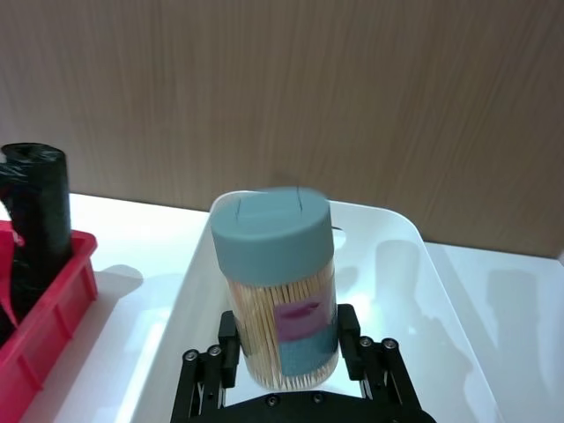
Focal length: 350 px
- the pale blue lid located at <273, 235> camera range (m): 0.110
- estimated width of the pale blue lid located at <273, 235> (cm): 4.2
